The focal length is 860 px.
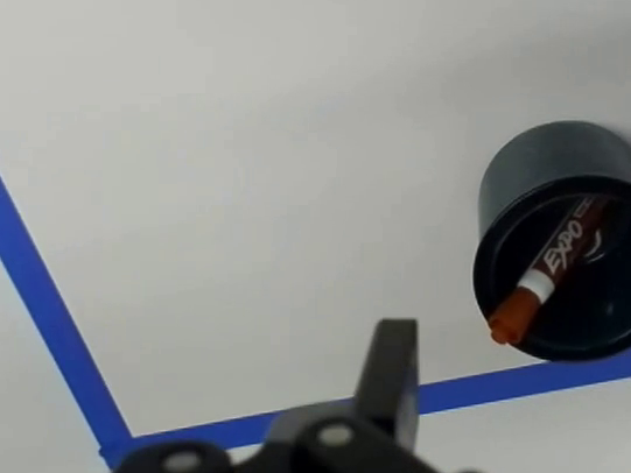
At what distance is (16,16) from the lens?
18.79 inches

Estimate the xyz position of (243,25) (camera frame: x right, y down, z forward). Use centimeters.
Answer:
(-3.5, -10.9, 46.0)

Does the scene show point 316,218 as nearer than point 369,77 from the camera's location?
No

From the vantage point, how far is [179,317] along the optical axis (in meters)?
0.551

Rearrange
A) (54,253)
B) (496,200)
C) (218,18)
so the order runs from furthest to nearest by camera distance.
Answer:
(54,253)
(218,18)
(496,200)

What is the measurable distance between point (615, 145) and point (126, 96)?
26.3 centimetres

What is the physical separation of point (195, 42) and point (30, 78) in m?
0.091

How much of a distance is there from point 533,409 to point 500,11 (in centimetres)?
26.3

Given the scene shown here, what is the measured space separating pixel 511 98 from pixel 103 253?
0.256 m

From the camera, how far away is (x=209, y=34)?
0.466m

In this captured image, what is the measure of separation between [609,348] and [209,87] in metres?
0.252

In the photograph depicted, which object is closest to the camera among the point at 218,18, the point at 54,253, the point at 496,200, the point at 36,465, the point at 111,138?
the point at 496,200

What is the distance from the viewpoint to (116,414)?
593mm

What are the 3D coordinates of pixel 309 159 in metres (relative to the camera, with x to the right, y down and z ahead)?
(-0.002, -0.043, 0.490)

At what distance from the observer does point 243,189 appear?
1.655 ft

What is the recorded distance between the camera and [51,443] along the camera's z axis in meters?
0.612

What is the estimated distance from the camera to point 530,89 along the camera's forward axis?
1.479 ft

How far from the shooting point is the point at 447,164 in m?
0.479

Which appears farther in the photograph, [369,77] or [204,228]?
[204,228]

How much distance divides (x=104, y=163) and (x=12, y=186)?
0.056m

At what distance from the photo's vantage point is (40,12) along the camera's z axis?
47.5 centimetres

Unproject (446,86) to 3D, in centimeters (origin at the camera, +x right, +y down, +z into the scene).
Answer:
(7.0, -8.1, 45.8)
